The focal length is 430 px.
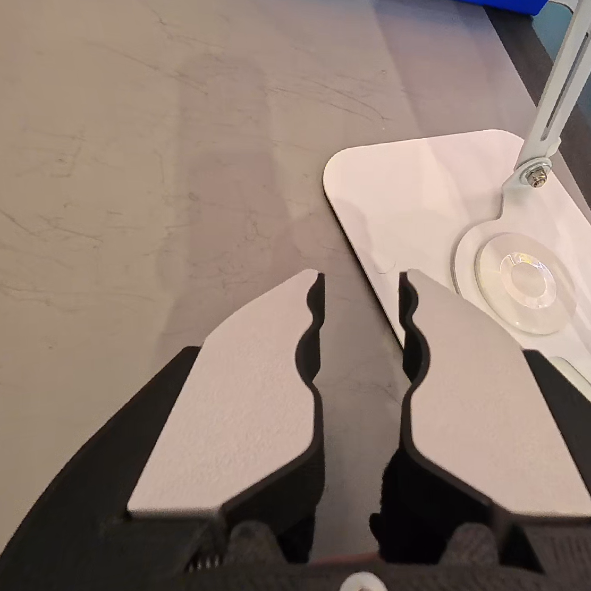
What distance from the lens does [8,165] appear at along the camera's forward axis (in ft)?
0.71

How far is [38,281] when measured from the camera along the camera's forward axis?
19.3 centimetres

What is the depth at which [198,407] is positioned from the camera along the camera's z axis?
0.08m

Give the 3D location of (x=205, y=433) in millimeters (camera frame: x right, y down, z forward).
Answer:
(-14, 24, 77)

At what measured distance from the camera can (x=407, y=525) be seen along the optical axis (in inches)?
6.46

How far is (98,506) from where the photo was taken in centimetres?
6.8

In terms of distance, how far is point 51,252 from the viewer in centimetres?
20.0

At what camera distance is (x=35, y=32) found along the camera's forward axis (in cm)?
25.7

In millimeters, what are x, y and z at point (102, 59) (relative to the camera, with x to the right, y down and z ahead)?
(-100, -128, 257)

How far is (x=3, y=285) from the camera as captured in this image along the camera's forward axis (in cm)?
19.1

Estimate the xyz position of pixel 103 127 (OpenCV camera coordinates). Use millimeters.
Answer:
(-91, -83, 235)

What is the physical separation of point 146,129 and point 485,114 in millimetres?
227

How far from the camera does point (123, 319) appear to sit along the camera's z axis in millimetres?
191
